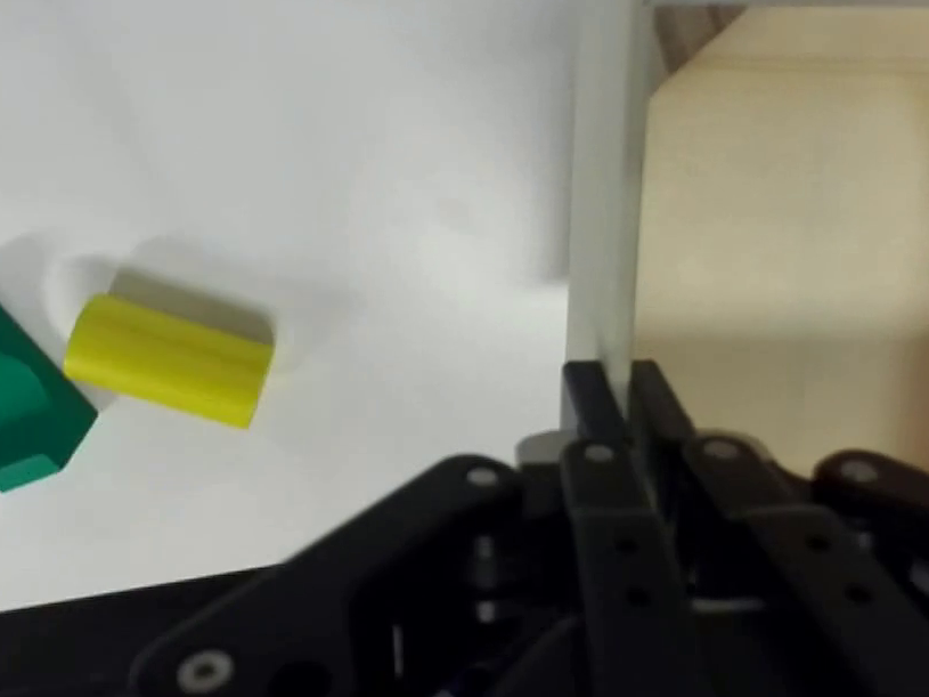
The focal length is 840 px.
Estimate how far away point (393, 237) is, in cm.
26.3
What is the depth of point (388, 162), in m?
0.249
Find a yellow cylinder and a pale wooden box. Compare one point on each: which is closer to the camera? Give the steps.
Yellow cylinder: pixel (146, 354), depth ≈ 26.0 cm
Pale wooden box: pixel (881, 211), depth ≈ 21.2 cm
Compare the depths: 21.2 < 26.0
Answer: pale wooden box
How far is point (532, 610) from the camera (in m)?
0.125
